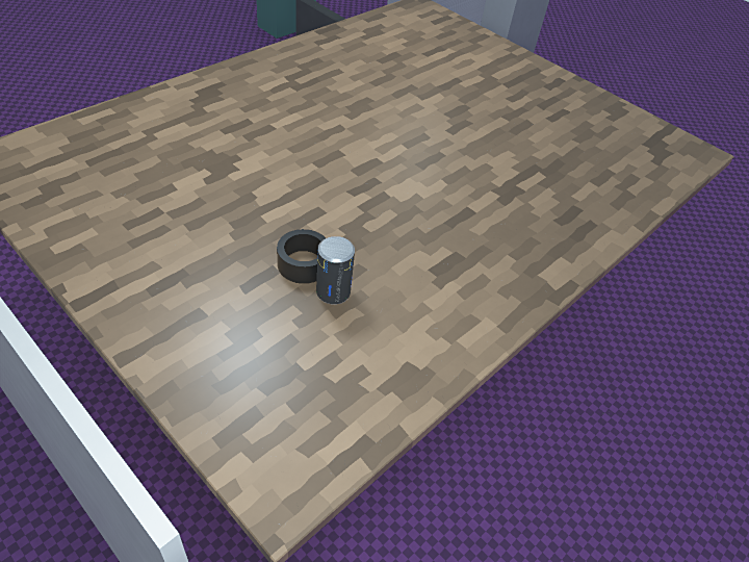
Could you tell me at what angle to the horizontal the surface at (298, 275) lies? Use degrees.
90
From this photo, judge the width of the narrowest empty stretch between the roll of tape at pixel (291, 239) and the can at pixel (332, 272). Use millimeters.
9
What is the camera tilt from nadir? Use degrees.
43
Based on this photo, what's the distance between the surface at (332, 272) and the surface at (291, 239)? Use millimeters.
164
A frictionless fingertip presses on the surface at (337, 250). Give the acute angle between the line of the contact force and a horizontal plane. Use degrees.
90
